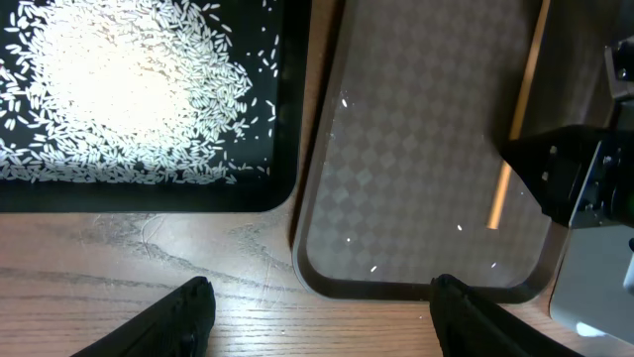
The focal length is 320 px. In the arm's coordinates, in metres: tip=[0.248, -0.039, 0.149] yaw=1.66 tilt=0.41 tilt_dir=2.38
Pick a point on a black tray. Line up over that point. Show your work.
Black tray: at (261, 191)
Spot straight below the gripper: (255, 191)
Gap right in the image ≈ 0.005 m
Gap up in the image ≈ -0.002 m
Image right, in the arm's axes = (cos(yaw), sin(yaw)) = (cos(1.66), sin(1.66)) = (-0.089, 0.996)
Image up, in the arm's axes = (-sin(yaw), cos(yaw)) = (-0.996, -0.089)
Move = gap right × image right + gap up × image up = 0.005 × (-0.089, 0.996) + (-0.002) × (-0.996, -0.089) = (0.002, 0.005) m
Goal = tip + move = (0.248, -0.039) + (0.002, 0.005) = (0.250, -0.034) m
Length of the move = √(0.002² + 0.005²) = 0.005 m
Lined up to begin with (within 0.02 m)? 0.005 < 0.02, so yes
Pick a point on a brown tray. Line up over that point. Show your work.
Brown tray: at (430, 63)
Spot straight below the gripper: (255, 191)
Gap right in the image ≈ 0.144 m
Gap up in the image ≈ 0.096 m
Image right, in the arm's axes = (cos(yaw), sin(yaw)) = (cos(1.66), sin(1.66)) = (-0.089, 0.996)
Image up, in the arm's axes = (-sin(yaw), cos(yaw)) = (-0.996, -0.089)
Move = gap right × image right + gap up × image up = 0.144 × (-0.089, 0.996) + 0.096 × (-0.996, -0.089) = (-0.108, 0.135) m
Goal = tip + move = (0.248, -0.039) + (-0.108, 0.135) = (0.140, 0.096) m
Length of the move = √((-0.108)² + 0.135²) = 0.173 m
Lined up to begin with (within 0.02 m)? 0.173 ≥ 0.02, so no
